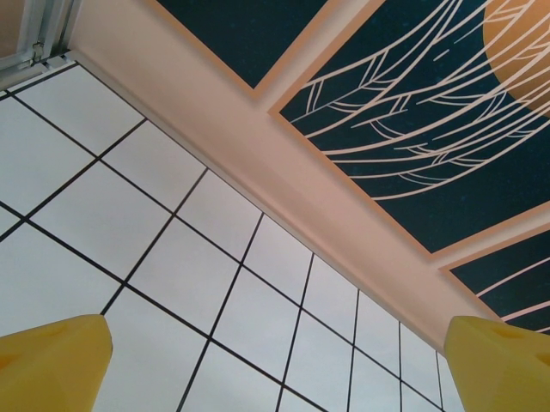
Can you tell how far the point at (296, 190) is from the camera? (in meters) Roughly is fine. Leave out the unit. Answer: 0.50
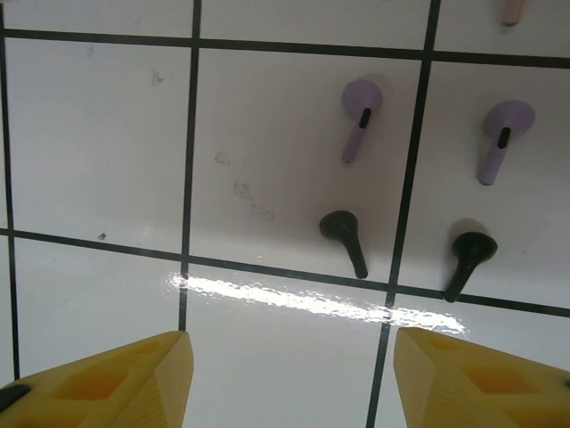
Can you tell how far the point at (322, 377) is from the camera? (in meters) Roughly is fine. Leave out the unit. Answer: 0.17
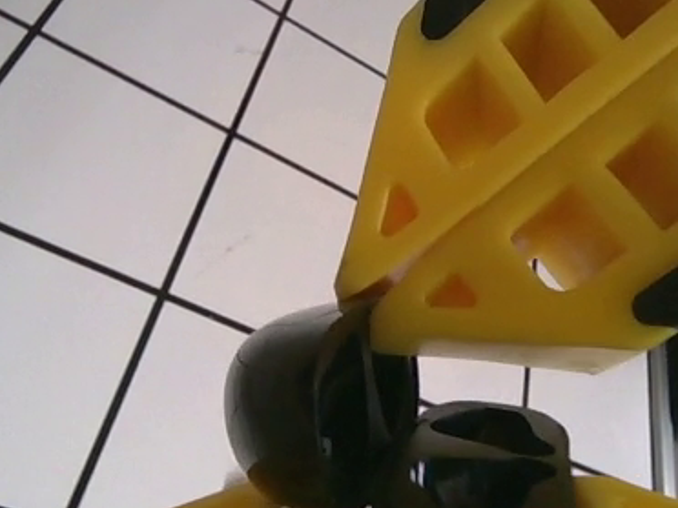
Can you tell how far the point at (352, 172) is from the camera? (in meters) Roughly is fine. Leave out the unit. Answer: 0.41
